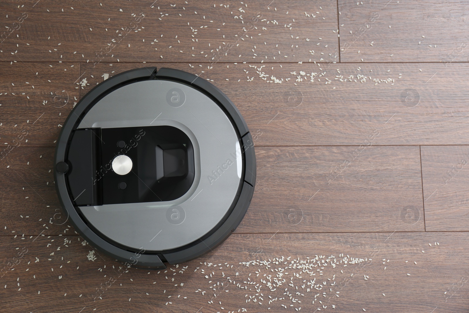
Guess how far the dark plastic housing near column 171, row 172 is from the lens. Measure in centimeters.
About 59.5 cm from the camera.
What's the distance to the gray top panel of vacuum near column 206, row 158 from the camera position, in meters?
0.602 m.
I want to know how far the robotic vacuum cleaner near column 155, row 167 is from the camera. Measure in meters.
About 0.590 m.
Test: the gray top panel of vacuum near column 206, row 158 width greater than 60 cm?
no
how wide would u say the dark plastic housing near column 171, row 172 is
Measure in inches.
It's about 13.8 in across.
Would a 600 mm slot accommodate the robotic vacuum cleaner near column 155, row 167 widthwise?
yes
